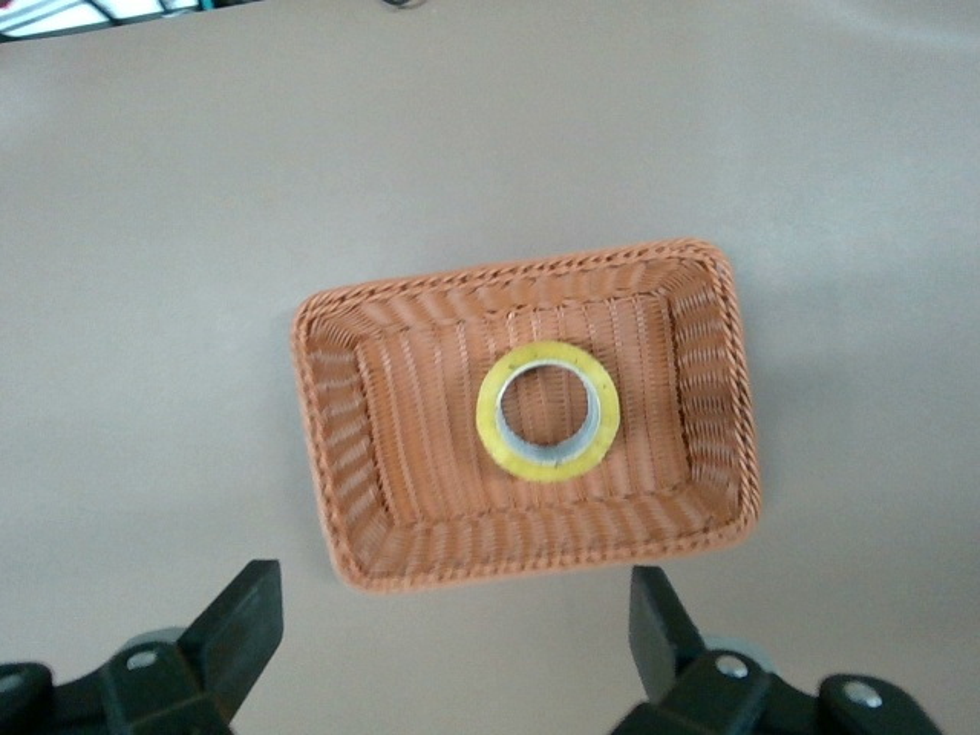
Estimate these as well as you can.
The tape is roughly 4.5 inches across.
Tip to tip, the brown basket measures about 13.6 inches.
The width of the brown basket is 9.6 inches.
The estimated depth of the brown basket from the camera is 20.9 inches.
